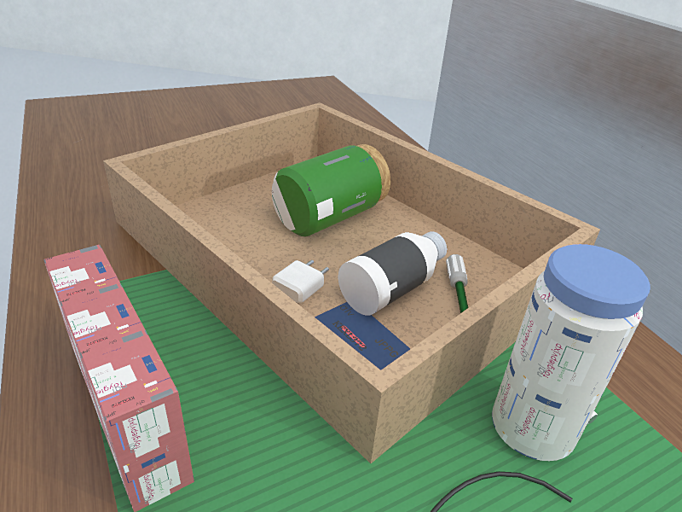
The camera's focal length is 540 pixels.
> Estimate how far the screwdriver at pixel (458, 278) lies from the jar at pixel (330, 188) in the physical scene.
16.0 cm.
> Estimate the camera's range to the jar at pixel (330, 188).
56.2 cm.
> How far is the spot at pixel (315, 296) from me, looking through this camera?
51.6 cm.
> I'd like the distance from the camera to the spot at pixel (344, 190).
57.4 cm.
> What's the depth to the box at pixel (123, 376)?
31.1 cm.
